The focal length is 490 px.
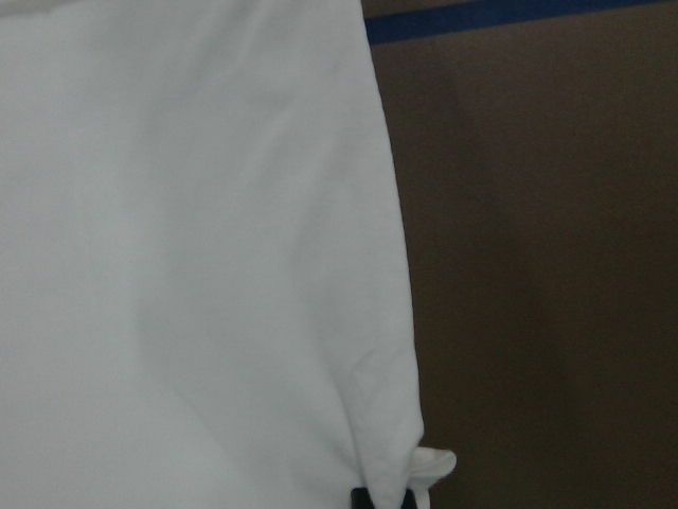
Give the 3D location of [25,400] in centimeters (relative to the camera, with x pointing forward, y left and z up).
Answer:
(20.4, 13.1, -6.2)

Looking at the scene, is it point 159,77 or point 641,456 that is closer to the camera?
point 641,456

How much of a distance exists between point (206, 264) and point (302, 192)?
48 millimetres

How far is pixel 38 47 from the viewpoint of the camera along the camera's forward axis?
0.20 m

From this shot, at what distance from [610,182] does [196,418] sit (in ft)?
0.58

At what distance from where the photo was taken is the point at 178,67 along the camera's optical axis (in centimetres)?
19.2

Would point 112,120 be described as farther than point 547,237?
Yes

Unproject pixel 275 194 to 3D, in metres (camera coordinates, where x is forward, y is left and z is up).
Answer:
(0.186, 0.024, 0.022)

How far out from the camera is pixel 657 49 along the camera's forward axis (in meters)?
0.17

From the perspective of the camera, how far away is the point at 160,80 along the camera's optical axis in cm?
19.3

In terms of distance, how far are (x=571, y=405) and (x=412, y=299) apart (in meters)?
0.07

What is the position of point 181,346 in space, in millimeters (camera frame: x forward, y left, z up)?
(195, 63, -37)

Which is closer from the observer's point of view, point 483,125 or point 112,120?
point 483,125

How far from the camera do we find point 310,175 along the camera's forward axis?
0.18 meters

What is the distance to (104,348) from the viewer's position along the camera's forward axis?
198 millimetres

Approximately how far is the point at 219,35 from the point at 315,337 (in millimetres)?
121

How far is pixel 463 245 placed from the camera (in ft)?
0.59

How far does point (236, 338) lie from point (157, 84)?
0.345 ft

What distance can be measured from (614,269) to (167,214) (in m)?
0.17

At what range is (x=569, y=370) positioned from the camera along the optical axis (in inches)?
6.91

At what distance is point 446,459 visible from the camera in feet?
0.59
